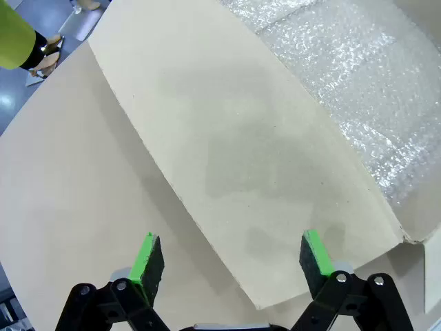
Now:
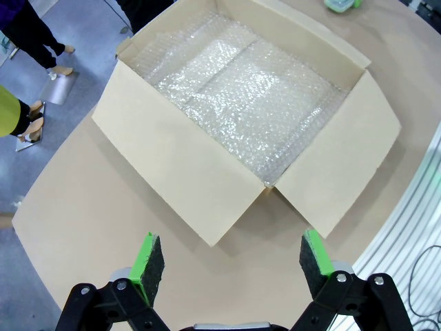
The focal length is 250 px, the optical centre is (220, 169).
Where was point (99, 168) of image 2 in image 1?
[86, 123]
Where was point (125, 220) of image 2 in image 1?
[113, 216]
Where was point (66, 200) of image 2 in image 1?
[35, 164]
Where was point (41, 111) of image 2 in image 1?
[59, 45]
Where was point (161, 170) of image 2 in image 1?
[189, 152]
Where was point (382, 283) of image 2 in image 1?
on the gripper
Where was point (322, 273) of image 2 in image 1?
on the gripper
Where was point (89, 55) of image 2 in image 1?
out of view
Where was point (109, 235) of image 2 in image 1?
[87, 233]
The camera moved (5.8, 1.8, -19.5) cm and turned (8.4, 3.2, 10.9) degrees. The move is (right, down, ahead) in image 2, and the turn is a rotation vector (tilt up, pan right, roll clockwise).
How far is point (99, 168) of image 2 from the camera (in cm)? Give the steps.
Same point in image 1: (86, 123)
Lens distortion: too large to triangulate
Estimated depth ≈ 46.5 cm
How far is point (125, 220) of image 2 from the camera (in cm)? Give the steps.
Same point in image 1: (113, 216)
Lens distortion: too large to triangulate
Estimated depth ≈ 43.6 cm
